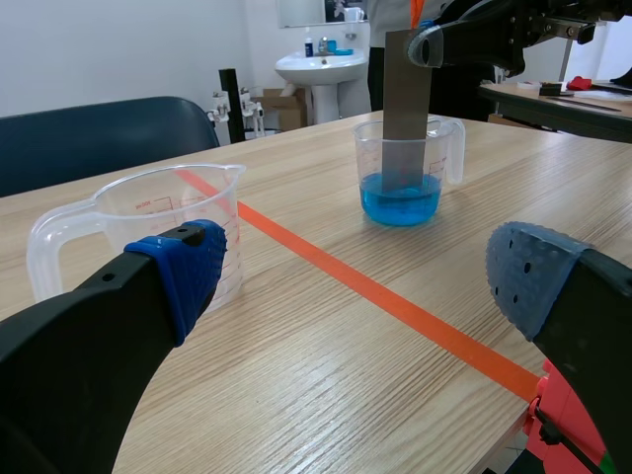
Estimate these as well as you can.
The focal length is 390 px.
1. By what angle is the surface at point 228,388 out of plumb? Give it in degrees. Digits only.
90
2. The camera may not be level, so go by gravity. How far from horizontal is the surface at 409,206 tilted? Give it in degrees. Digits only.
86
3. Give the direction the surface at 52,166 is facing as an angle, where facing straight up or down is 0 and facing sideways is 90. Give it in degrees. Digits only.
70
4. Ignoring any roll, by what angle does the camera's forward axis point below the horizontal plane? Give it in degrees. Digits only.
28
